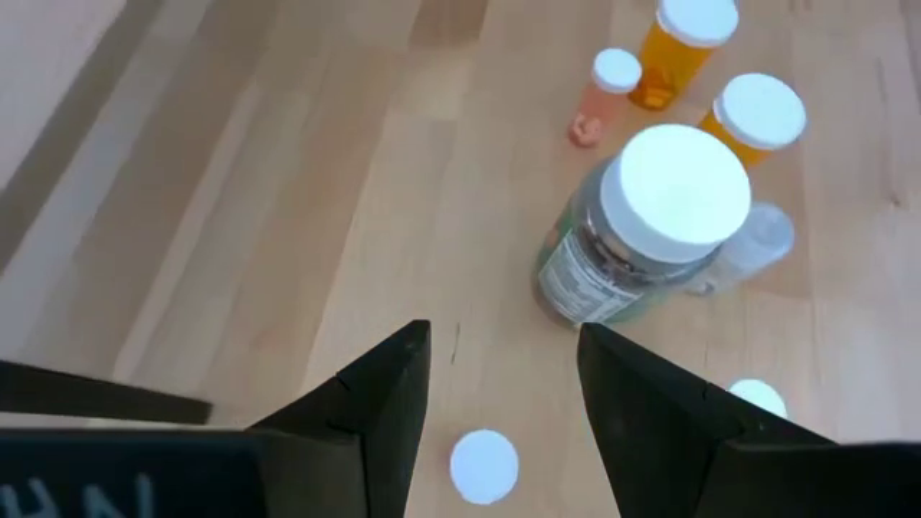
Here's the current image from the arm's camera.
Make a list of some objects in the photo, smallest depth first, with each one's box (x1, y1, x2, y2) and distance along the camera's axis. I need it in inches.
1. jar with white lid: [534, 124, 751, 325], 6.3 in
2. white round cap: [600, 124, 751, 263], 6.4 in
3. white round cap: [450, 429, 518, 505], 6.9 in
4. clear plastic bottle: [685, 201, 794, 295], 8.8 in
5. white round cap: [714, 73, 807, 151], 9.7 in
6. orange pill bottle: [568, 49, 642, 147], 9.8 in
7. white round cap: [593, 49, 642, 94], 9.8 in
8. orange pill bottle: [629, 0, 738, 111], 10.3 in

